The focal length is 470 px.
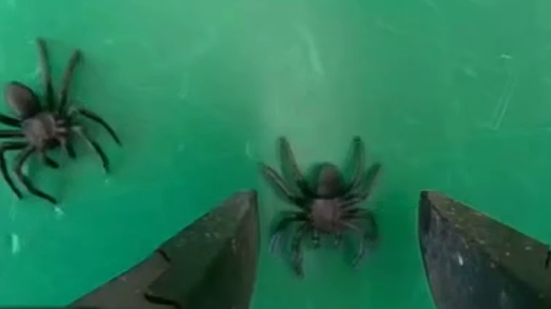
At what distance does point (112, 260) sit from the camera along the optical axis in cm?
10.5

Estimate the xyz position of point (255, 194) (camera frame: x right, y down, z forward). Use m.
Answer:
(-0.004, 0.009, 0.106)

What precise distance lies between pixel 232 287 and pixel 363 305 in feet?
0.14

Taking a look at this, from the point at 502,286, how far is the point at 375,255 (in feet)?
0.14

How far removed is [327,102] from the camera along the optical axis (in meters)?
0.11

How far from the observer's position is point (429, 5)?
0.378 ft

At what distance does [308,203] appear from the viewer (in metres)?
0.11

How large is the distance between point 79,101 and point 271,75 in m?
0.04

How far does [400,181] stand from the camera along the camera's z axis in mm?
114

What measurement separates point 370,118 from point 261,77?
0.03m

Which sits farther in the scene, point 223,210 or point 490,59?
point 490,59

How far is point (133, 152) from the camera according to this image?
105 mm

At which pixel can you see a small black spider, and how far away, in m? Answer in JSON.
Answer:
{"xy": [322, 213], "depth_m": 0.111}

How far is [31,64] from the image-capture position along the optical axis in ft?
0.34

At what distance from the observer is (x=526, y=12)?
0.390ft

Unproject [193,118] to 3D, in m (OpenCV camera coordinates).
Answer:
(-0.018, -0.008, 0.107)
